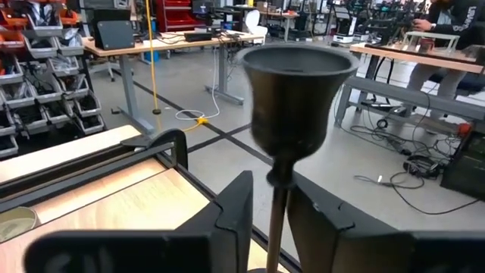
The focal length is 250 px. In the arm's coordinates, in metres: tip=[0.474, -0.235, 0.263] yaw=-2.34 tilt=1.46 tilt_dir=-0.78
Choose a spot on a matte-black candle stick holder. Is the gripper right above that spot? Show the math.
Matte-black candle stick holder: at (292, 99)
Spot straight below the gripper: (267, 180)
Error right in the picture: about 0.002 m
Error up in the picture: about -0.023 m (measured in the arm's xy plane; from this camera angle, the point appears above the landing spot)
Picture right, in the arm's axes = (cos(yaw), sin(yaw)) = (cos(-2.34), sin(-2.34)) = (-0.696, -0.718)
Picture up, in the arm's axes = (-sin(yaw), cos(yaw)) = (0.718, -0.696)
Move = error right * picture right + error up * picture up = 0.002 * (-0.696, -0.718) + (-0.023) * (0.718, -0.696) = (-0.018, 0.015) m
Target = tip + move = (0.474, -0.235) + (-0.018, 0.015) = (0.456, -0.220) m
Distance to move = sqrt((-0.018)^2 + 0.015^2) = 0.023 m
Lined up (within 0.02 m)? 0.023 >= 0.02, so no
